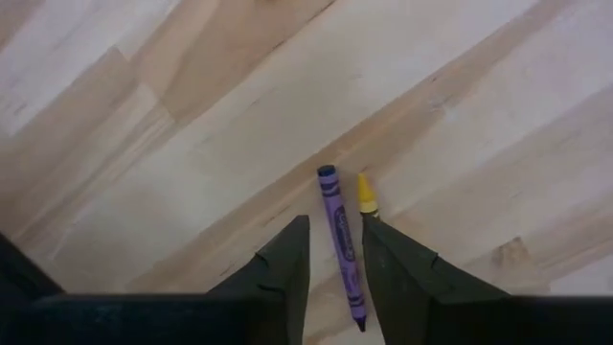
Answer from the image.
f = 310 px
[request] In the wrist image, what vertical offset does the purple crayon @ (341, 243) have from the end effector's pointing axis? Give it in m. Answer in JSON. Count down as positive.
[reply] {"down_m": 0.022}
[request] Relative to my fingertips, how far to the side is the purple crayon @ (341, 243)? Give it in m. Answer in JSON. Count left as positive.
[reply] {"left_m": -0.004}
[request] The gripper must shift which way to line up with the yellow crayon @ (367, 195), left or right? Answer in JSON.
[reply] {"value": "right"}
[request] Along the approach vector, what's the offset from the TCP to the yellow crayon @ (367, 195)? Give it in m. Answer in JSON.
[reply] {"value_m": 0.032}
